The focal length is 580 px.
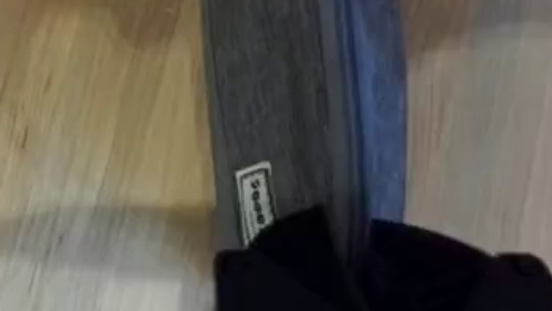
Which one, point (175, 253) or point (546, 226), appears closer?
point (175, 253)

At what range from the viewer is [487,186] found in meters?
0.293

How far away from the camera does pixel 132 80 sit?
276 millimetres

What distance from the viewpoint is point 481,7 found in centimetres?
31.1

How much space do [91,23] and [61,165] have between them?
72 mm

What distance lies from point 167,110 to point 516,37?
0.177 metres

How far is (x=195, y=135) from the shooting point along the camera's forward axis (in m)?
0.275

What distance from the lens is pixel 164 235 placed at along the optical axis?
0.865ft

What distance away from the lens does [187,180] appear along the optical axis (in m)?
0.271

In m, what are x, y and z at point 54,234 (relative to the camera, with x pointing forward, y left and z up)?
(0.256, 0.103, -0.036)

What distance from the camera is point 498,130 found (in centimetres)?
29.9

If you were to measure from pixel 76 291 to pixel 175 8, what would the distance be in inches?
5.68

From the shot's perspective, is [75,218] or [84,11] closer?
[75,218]

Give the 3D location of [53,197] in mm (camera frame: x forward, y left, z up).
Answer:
(259, 104, -19)

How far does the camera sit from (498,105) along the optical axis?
30.2cm

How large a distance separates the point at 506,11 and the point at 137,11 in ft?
0.604

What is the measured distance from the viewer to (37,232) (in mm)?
255

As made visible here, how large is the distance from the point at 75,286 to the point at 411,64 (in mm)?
194

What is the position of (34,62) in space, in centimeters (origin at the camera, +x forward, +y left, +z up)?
(27.1, 11.7, 4.5)

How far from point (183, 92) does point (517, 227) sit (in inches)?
6.78
